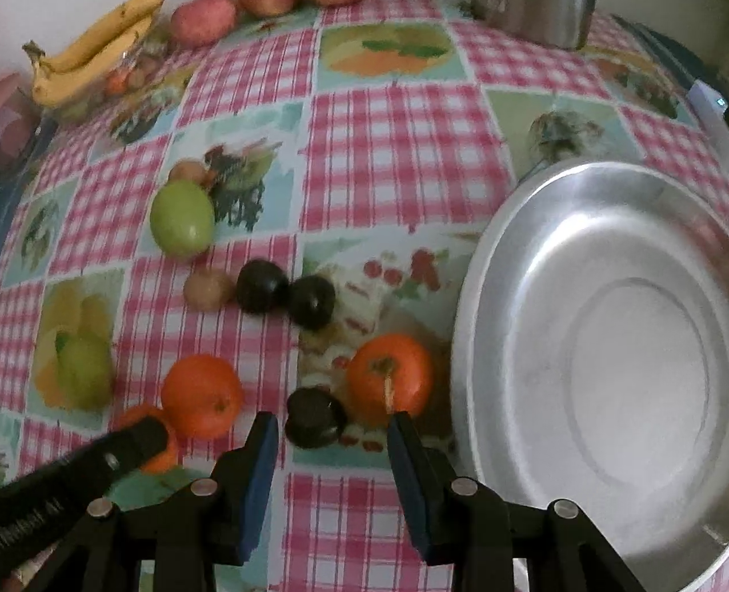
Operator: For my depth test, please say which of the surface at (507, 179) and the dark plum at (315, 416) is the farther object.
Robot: the surface at (507, 179)
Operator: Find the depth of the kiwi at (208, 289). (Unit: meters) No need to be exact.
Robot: 0.16 meters
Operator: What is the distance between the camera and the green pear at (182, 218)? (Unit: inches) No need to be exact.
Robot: 7 inches
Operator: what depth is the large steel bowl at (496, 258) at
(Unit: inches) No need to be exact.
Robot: 5 inches
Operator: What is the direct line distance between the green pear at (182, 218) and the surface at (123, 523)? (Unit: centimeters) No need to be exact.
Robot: 15 centimeters
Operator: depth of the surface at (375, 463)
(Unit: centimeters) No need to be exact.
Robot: 14 centimeters
